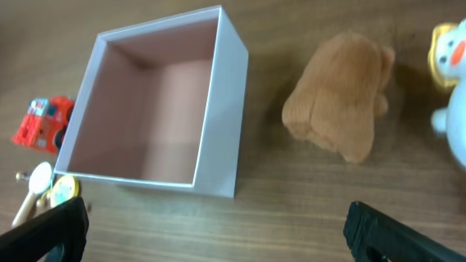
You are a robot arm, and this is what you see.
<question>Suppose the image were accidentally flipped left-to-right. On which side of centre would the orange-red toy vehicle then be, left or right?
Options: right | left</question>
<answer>right</answer>
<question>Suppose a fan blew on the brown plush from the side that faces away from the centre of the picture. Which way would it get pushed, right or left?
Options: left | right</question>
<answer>left</answer>
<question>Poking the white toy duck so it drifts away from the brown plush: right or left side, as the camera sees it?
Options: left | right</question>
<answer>left</answer>
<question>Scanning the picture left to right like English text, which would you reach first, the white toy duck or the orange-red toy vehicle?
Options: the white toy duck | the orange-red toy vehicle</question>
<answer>the orange-red toy vehicle</answer>
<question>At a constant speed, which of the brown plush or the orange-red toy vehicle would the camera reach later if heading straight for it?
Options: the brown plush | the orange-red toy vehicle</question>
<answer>the orange-red toy vehicle</answer>
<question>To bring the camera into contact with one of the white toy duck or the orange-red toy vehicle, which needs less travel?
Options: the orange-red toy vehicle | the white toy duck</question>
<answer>the white toy duck</answer>
